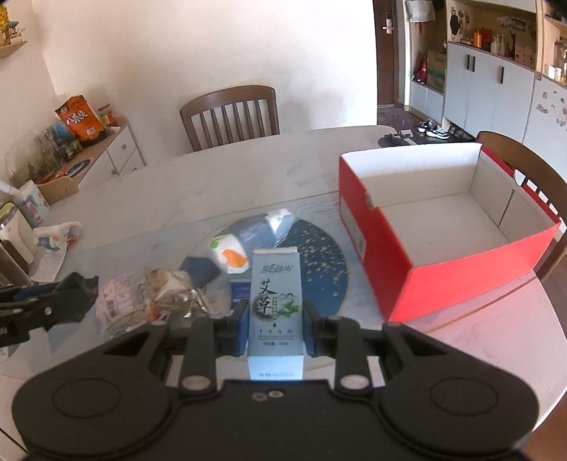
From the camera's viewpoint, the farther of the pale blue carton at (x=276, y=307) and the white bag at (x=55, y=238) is the white bag.
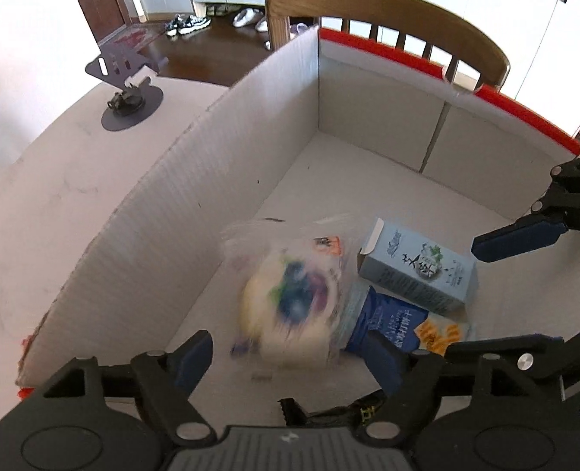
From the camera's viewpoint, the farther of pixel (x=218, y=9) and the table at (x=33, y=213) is pixel (x=218, y=9).
